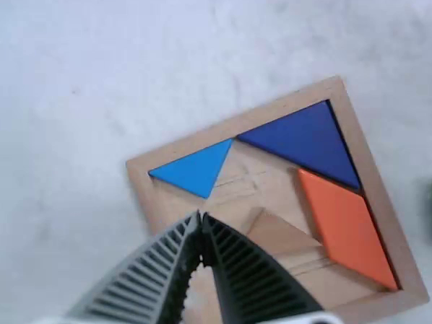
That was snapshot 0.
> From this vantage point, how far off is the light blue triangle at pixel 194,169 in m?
Maybe 0.166m.
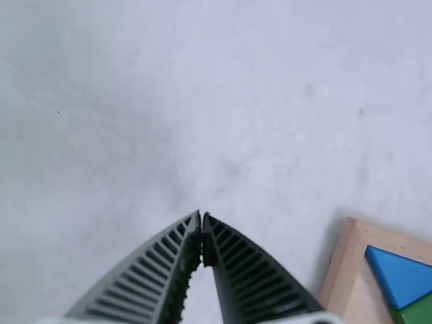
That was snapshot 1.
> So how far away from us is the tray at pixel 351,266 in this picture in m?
Maybe 0.149m.
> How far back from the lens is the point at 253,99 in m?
It's about 0.156m away.
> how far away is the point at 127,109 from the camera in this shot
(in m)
I'd say 0.151m.
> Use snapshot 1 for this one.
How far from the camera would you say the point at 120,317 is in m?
The depth is 0.077m.
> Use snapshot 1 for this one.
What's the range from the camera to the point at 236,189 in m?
Roughly 0.154m.
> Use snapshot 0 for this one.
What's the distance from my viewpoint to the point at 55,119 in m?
About 0.185m from the camera.
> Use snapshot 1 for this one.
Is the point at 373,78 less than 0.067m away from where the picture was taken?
no
